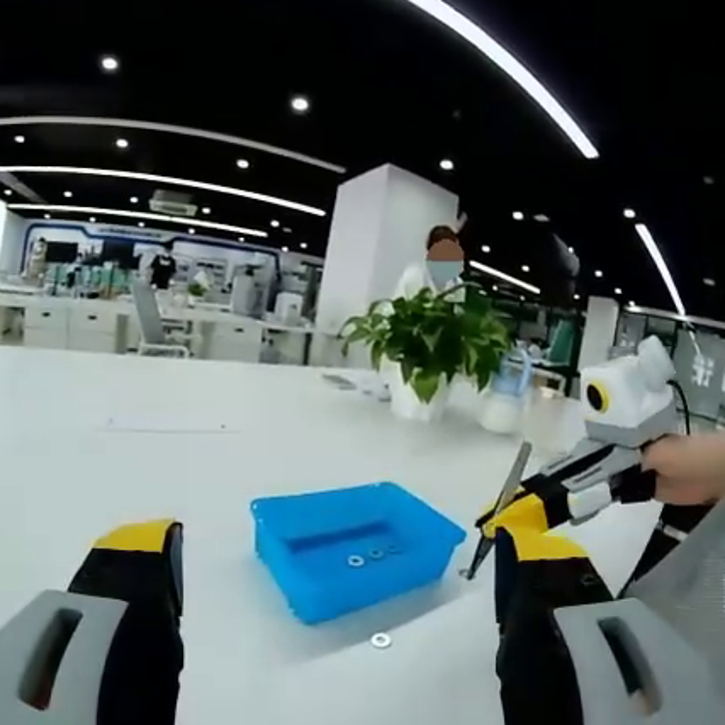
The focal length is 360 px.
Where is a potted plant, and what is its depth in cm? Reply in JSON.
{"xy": [433, 337], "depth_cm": 69.9}
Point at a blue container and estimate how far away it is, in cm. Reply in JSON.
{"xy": [343, 549], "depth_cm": 32.2}
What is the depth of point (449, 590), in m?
0.275
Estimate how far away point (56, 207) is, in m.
4.071
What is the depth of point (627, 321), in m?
4.404
